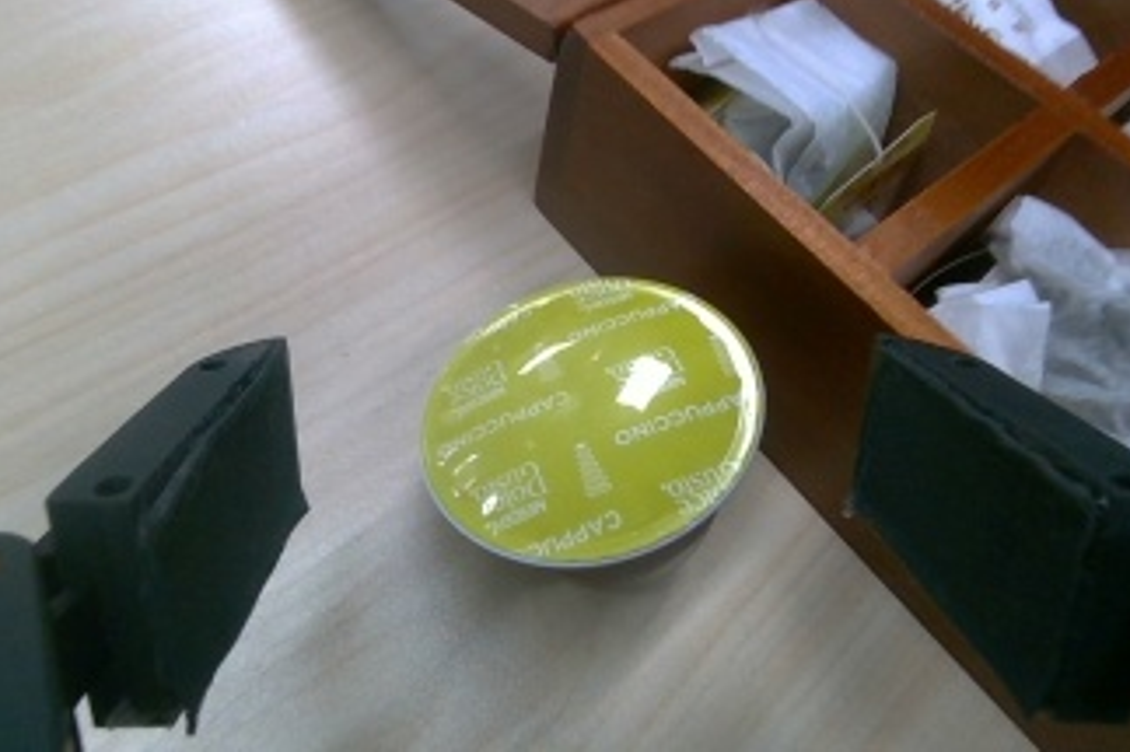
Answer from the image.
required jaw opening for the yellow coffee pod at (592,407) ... 5.0 cm
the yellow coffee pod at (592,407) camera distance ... 11.3 cm
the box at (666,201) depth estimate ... 13.8 cm
